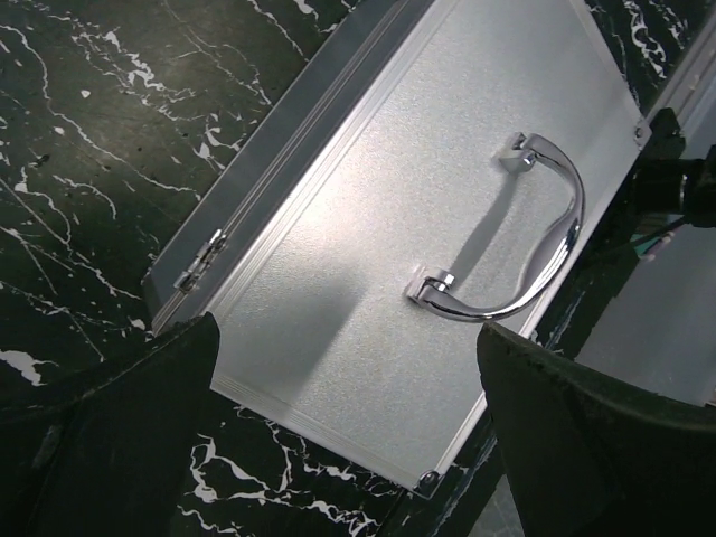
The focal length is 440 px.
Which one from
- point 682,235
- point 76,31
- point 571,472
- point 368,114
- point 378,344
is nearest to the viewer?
point 571,472

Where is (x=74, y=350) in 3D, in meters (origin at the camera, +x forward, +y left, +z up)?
(0.279, 0.177, -0.051)

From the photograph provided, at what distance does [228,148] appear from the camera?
0.994 ft

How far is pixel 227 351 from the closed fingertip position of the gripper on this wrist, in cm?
4.7

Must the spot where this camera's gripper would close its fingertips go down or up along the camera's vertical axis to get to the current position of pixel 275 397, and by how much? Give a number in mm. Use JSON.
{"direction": "down", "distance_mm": 31}

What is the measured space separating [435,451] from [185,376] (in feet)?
0.48

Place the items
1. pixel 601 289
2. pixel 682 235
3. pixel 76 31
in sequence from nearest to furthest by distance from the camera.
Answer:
pixel 76 31 < pixel 601 289 < pixel 682 235

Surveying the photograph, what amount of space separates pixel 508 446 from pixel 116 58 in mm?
294

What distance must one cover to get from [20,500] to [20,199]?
0.25 meters

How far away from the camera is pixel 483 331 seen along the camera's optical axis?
14.1cm

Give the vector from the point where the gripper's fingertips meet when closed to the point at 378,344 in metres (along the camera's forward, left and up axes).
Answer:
(0.045, -0.014, -0.013)

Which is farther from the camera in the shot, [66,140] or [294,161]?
[66,140]

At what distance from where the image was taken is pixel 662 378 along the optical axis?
2.140ft

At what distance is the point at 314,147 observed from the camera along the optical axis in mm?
173

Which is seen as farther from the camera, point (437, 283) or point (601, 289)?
point (601, 289)

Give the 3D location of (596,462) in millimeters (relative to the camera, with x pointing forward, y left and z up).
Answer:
(76, -43, -33)

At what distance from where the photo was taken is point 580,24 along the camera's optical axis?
0.22m

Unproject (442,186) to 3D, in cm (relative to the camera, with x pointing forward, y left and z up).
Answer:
(19.5, -4.1, 3.8)

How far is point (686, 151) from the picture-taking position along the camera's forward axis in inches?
22.56

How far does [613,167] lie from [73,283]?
332 millimetres

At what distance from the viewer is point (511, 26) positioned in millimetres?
198

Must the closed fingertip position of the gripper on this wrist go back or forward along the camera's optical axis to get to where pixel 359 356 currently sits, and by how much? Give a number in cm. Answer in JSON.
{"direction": "forward", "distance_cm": 4.1}

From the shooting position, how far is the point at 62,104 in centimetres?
25.5

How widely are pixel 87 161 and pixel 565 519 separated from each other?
0.29 metres

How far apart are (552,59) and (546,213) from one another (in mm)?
75

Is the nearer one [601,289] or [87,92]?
[87,92]

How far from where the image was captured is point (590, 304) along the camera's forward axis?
1.732 ft
